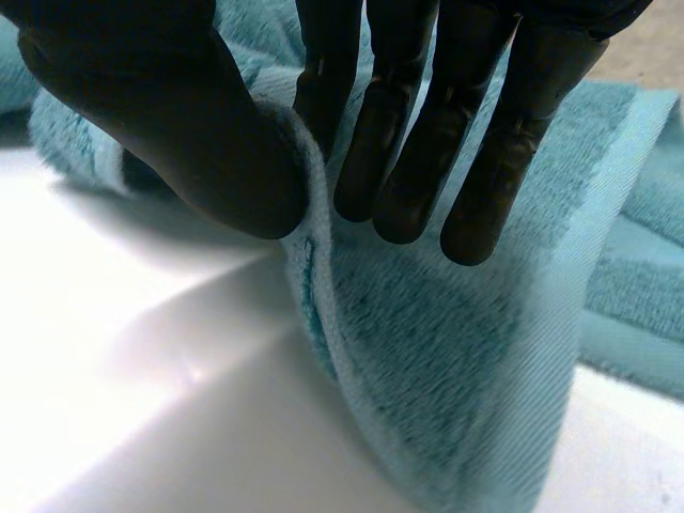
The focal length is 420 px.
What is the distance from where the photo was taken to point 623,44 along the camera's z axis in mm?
510

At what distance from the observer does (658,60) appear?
49.7 centimetres

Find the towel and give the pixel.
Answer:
(460, 354)

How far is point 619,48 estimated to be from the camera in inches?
20.25

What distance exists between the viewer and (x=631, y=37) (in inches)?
19.87
